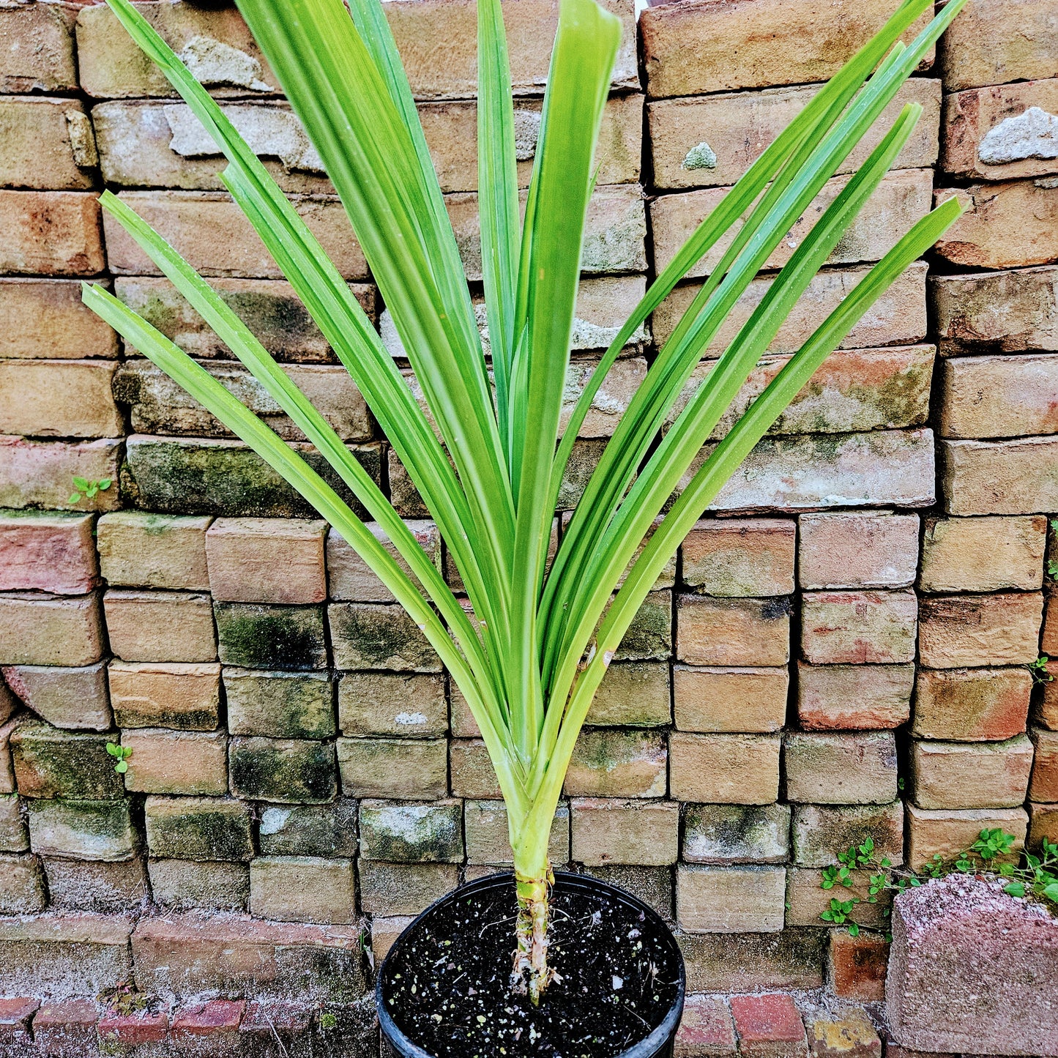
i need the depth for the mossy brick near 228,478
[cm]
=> 86.1 centimetres
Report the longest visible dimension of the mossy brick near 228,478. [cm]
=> 20.3 centimetres
